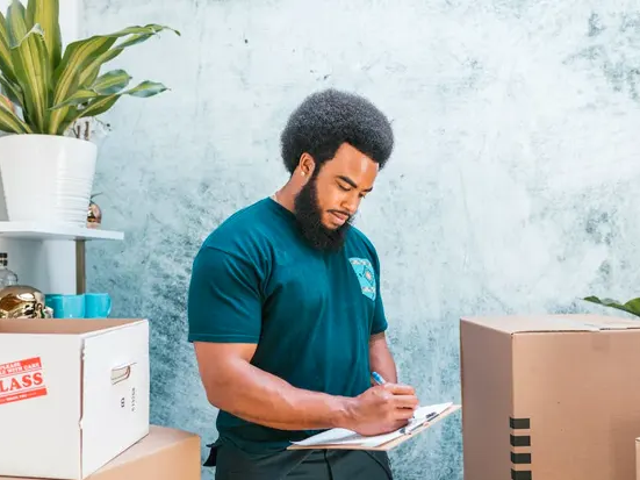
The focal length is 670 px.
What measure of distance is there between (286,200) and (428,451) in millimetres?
1062

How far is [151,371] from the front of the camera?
2.15 m

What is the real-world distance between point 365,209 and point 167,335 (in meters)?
0.75

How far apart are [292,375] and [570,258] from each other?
3.73ft

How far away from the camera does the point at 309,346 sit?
1371 mm

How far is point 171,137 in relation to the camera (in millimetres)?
2149

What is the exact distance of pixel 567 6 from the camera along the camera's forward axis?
2109 mm

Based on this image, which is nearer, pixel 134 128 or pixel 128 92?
pixel 128 92

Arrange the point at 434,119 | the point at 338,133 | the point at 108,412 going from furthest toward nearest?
the point at 434,119
the point at 338,133
the point at 108,412

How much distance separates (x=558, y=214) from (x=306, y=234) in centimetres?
103

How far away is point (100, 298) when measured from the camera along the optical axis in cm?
180

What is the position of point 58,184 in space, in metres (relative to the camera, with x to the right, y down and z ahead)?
(-0.63, -0.13, 1.59)

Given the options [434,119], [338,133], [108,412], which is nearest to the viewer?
[108,412]

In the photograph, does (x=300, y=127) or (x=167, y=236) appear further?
(x=167, y=236)

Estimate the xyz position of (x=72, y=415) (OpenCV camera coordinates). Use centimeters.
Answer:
(-39, 27, 104)

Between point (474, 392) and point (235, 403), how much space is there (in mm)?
699

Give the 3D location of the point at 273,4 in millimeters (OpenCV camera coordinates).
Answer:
(-149, -753, 2137)

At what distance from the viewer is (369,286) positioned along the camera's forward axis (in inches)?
60.8

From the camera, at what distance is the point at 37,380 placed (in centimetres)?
105

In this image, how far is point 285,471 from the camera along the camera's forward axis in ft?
4.31

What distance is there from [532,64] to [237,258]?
4.28 feet

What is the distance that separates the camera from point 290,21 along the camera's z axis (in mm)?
2134

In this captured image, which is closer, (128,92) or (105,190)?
(128,92)
